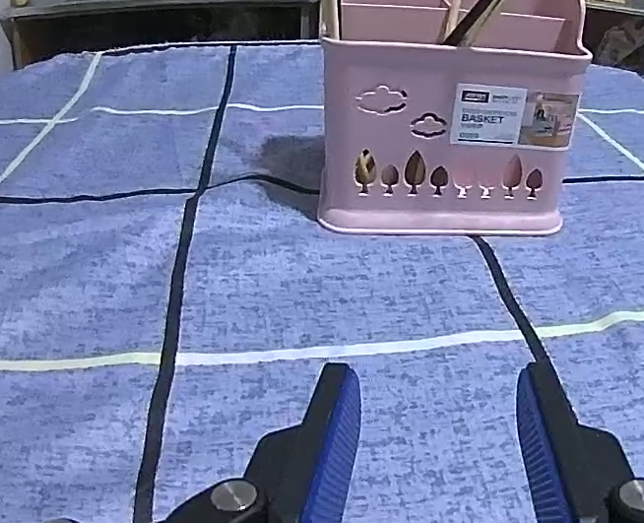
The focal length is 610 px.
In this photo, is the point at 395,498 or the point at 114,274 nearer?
the point at 395,498

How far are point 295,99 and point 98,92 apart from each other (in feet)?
0.650

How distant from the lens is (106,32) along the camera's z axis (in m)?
1.361

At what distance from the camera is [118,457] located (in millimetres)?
213

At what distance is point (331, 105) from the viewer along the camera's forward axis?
31.7 cm

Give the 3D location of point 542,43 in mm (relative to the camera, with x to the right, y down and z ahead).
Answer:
(128, -130, 327)

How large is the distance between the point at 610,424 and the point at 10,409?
25.1 cm

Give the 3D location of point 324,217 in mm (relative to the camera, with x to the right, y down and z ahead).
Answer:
(1, -26, 354)

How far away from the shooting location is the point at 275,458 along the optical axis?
91 millimetres

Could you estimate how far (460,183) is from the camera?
33.6cm

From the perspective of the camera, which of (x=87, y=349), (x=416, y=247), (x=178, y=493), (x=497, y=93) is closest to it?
(x=178, y=493)

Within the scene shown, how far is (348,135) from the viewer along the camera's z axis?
323mm

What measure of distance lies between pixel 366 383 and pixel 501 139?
159 millimetres

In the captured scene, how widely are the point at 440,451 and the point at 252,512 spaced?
0.153 meters

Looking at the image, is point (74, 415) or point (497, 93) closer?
point (74, 415)

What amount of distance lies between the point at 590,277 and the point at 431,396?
12.6 cm

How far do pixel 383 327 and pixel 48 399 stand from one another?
15.5 cm

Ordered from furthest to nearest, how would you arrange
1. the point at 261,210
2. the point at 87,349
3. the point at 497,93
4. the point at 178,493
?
the point at 261,210 → the point at 497,93 → the point at 87,349 → the point at 178,493

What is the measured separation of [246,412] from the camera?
0.236 m

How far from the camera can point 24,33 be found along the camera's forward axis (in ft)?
4.079

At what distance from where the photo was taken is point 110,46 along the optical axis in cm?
139.0

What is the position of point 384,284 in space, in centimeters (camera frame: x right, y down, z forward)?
(3.1, 1.2, 30.5)

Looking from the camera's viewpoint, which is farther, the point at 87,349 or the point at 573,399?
the point at 87,349
